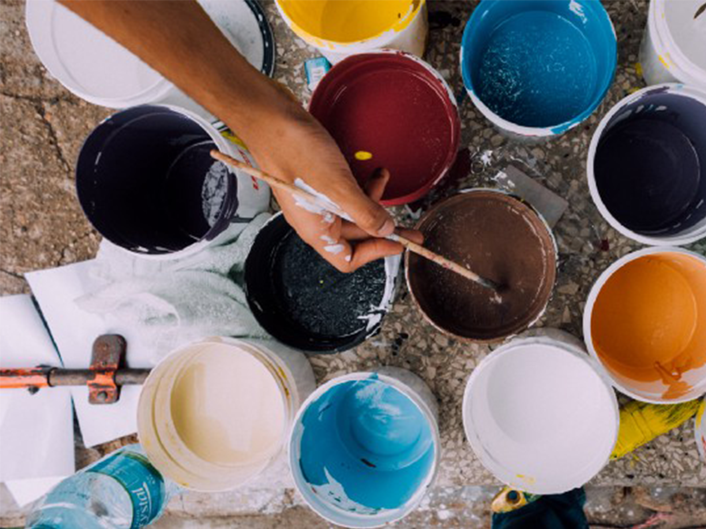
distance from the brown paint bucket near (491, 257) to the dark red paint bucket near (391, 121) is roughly 18 cm
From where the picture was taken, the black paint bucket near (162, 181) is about 107 cm away.
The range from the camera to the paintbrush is 89 cm.
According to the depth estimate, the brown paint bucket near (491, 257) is 98 cm from the camera.
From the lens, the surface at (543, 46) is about 100 cm away.
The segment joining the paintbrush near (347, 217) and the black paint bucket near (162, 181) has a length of 29 cm.
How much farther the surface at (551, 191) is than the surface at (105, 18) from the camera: 23 cm.
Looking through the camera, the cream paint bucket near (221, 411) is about 102 cm away.
